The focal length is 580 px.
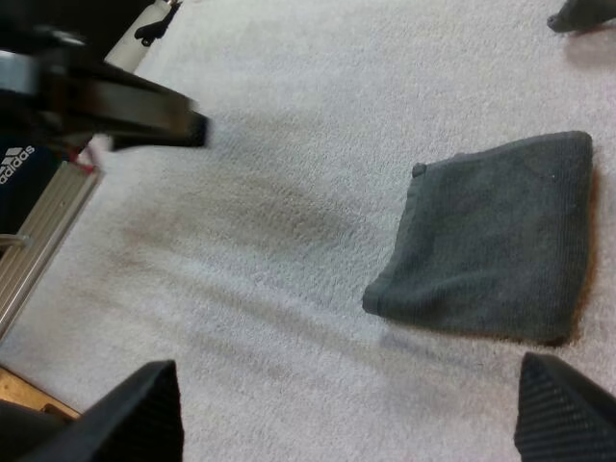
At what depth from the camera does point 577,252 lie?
0.405m

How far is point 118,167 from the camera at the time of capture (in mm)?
726

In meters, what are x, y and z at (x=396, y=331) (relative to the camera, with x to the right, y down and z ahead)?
(0.062, 0.070, 0.448)

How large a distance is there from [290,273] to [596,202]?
25.1 cm

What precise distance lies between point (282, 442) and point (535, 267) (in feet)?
0.744

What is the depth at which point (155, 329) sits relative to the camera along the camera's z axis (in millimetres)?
566

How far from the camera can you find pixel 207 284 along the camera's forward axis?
563 millimetres

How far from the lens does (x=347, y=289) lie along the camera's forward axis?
0.486 m

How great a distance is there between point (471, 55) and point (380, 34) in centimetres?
11.4

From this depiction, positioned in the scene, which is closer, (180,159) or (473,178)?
(473,178)

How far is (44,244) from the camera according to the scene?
711mm

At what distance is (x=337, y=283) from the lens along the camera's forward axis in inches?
19.41

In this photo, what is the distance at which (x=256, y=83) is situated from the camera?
2.220 ft

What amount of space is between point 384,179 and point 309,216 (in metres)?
0.077

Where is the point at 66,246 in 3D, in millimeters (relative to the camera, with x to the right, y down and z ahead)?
(-293, 9, 698)

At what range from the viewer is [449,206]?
475 mm

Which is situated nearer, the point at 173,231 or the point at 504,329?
the point at 504,329

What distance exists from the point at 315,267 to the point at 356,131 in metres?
0.146

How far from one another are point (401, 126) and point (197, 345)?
27.4cm

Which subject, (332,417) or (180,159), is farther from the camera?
(180,159)

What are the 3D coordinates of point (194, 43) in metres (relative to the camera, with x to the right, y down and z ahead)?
(-0.158, -0.258, 0.777)
